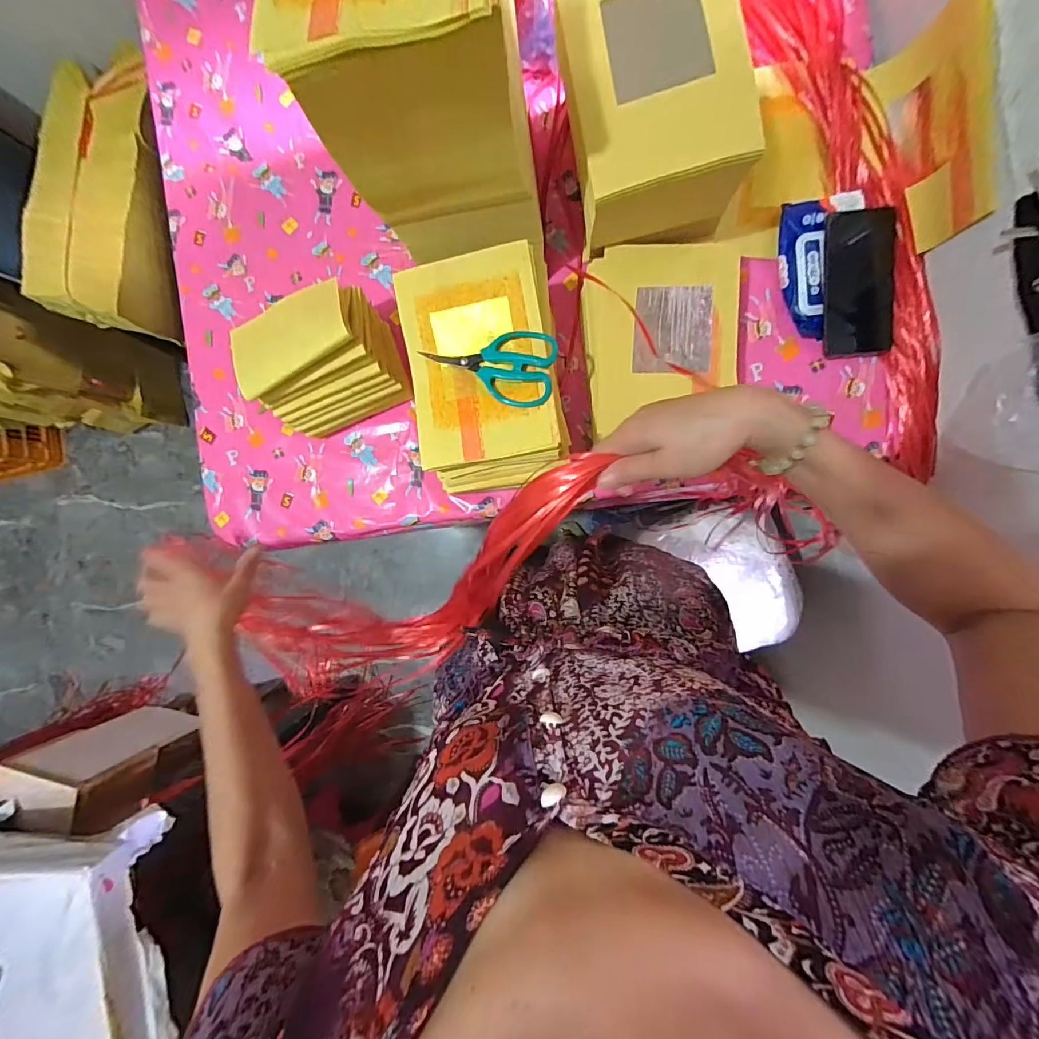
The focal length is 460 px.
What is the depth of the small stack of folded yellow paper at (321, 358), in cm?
59.4
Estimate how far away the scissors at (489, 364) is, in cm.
51.9
